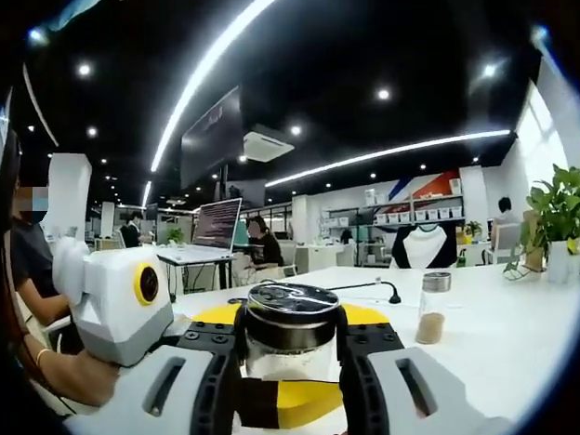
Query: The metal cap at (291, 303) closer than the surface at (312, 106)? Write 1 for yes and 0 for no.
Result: 1
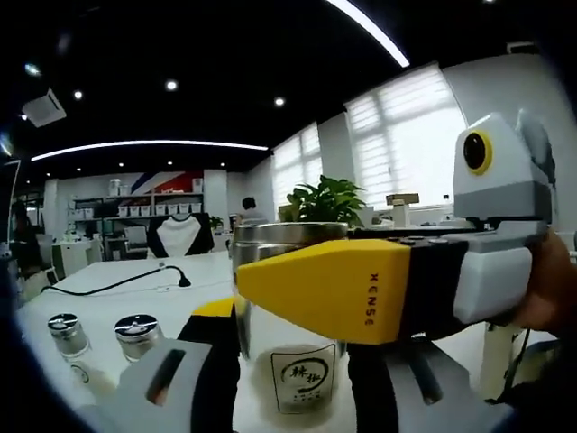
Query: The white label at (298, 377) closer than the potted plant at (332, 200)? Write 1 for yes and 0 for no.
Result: 1
